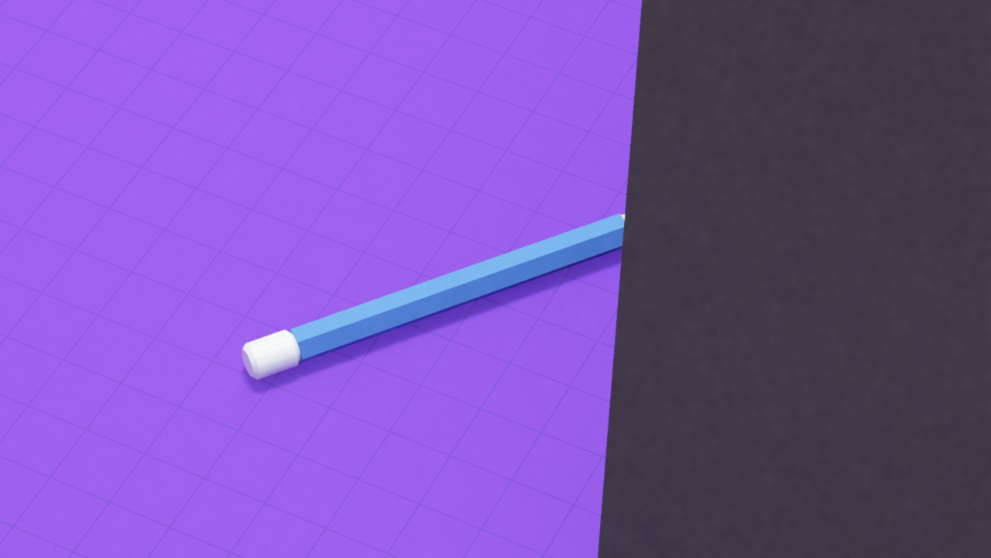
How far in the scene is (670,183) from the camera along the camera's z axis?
1.666 feet

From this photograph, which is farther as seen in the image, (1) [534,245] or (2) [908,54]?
(1) [534,245]

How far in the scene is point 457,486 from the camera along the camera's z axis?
641mm

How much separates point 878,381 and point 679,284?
0.126ft

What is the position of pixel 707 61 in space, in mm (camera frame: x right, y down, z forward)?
(34, -35, 484)

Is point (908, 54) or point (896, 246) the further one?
point (896, 246)

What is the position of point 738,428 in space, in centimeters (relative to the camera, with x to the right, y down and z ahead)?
(4.4, 2.7, 54.6)

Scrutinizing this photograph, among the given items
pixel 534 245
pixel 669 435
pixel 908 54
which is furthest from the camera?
pixel 534 245

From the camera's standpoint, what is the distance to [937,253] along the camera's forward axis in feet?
1.617

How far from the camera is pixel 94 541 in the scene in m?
0.629

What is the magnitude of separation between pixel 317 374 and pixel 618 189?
89 millimetres

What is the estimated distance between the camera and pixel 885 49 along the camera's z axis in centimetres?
46.6

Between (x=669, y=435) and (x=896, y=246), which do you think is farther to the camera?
(x=669, y=435)

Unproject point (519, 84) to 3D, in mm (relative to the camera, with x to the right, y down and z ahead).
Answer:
(6, -47, 723)

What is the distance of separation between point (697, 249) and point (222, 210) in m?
0.202

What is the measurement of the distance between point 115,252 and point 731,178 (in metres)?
0.222

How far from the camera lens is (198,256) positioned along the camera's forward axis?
2.243ft

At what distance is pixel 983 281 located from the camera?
1.617ft

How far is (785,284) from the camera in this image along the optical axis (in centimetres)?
51.3

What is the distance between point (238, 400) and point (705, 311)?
16.0cm

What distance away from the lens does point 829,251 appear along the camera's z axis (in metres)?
0.503

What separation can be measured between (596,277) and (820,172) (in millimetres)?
194

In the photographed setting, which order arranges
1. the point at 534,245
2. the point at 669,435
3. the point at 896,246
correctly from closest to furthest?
the point at 896,246, the point at 669,435, the point at 534,245
